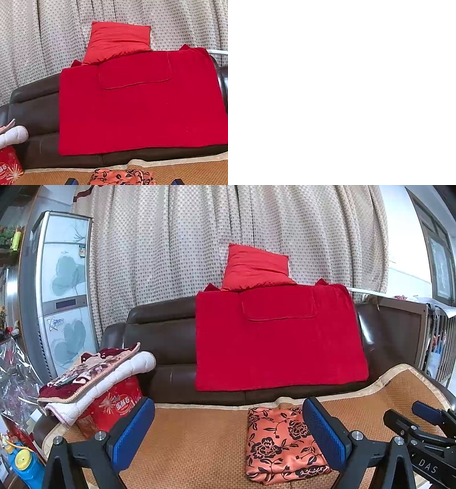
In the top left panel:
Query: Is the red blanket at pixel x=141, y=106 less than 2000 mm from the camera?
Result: yes
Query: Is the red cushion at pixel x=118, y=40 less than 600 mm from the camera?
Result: no
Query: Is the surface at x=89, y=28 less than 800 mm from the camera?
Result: no
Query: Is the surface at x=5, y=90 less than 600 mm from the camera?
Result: no
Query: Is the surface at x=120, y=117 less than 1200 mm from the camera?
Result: yes
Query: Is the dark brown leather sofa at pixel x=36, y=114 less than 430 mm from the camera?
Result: no
